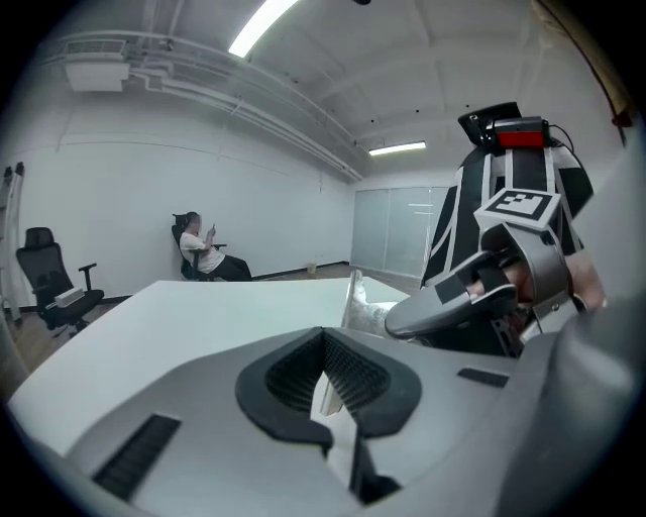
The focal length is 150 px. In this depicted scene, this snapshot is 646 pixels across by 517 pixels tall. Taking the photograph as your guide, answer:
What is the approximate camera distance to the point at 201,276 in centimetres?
163.2

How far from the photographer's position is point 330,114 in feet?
8.890

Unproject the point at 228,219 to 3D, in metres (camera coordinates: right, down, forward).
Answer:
(-1.504, -0.590, 2.168)

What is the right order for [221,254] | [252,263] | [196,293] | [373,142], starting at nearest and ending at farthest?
[196,293], [221,254], [252,263], [373,142]

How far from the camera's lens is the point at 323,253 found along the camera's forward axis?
4103 millimetres

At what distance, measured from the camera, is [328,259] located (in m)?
4.304

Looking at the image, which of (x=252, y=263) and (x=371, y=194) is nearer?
(x=252, y=263)

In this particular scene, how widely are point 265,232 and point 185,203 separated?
142.9cm

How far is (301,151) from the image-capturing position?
3025 millimetres

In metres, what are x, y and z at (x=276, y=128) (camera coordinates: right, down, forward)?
(-0.792, -2.158, 2.063)

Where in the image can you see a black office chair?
(50, 283)

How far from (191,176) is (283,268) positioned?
7.642 feet

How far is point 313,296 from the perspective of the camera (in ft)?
1.601

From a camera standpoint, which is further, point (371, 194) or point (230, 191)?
point (371, 194)

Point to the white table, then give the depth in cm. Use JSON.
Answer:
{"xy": [192, 317], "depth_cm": 28.7}

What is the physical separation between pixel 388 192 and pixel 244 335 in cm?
463.7

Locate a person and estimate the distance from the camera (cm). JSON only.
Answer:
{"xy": [205, 252], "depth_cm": 158.3}

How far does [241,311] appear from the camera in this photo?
35.3 cm

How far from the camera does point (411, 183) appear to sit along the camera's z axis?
3526mm

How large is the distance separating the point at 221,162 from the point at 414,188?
4315mm
